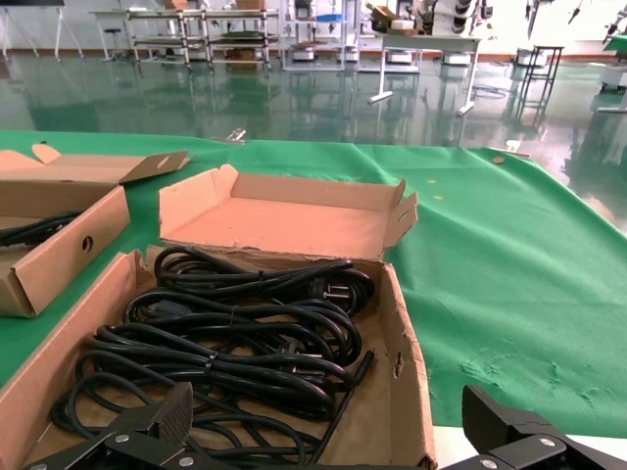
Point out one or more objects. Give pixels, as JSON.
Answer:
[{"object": "cords", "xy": [246, 324]}]

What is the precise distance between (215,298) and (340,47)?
16.396 feet

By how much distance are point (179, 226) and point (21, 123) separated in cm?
390.2

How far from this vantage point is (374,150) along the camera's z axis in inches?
27.04

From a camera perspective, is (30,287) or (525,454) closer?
(525,454)

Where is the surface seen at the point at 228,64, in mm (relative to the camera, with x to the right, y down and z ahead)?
(-1147, -2289, 5063)

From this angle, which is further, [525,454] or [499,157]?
[499,157]

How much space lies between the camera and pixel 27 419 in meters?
0.23

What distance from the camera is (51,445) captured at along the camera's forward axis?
0.24 meters

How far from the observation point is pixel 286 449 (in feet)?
0.77

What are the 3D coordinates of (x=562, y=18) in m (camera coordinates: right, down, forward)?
(2.354, -2.080, 3.609)

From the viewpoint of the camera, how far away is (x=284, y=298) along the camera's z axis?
325 mm

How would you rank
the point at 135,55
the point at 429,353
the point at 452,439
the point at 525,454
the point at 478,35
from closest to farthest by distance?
the point at 525,454
the point at 452,439
the point at 429,353
the point at 478,35
the point at 135,55

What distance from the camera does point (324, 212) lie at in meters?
0.48

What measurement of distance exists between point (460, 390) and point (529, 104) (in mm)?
3988

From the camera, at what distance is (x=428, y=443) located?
17.7 centimetres

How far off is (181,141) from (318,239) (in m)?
0.46

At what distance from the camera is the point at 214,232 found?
42.2 cm
